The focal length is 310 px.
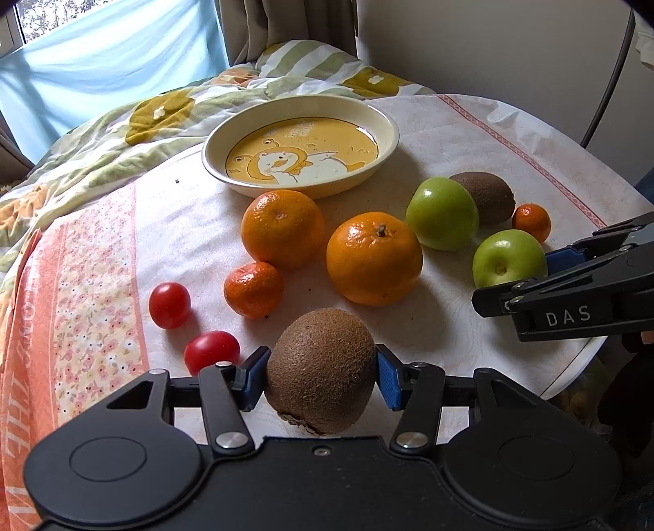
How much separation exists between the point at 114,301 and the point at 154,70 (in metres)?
1.45

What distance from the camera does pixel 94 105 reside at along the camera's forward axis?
96.9cm

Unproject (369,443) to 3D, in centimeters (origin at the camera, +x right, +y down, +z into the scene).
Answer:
(1.0, 3.5, 6.0)

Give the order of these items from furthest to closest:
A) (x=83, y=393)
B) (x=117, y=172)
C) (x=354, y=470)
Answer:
(x=117, y=172) > (x=83, y=393) > (x=354, y=470)

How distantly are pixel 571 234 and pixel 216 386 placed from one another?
33.9cm

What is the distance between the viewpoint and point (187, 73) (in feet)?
3.67

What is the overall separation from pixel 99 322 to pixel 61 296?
0.08m

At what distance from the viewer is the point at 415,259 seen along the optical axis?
7.18 inches

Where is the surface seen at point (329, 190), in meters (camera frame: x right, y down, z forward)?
(0.006, -0.077, 0.243)

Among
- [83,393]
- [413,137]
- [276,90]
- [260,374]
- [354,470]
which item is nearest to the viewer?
[354,470]

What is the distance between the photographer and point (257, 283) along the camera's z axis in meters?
0.19

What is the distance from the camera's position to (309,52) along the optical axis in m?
0.90

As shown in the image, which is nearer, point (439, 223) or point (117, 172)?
point (439, 223)

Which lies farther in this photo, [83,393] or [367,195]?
[367,195]

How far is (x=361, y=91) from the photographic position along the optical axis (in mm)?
798

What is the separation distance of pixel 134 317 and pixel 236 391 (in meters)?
0.17

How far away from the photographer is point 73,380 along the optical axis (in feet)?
0.59

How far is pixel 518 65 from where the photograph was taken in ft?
1.90

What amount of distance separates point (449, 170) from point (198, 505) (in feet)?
1.11

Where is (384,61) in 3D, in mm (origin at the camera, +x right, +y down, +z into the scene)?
(283, -1006, 1086)

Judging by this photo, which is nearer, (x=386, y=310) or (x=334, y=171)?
(x=386, y=310)

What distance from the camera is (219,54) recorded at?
1.10 m

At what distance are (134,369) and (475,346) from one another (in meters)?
0.24
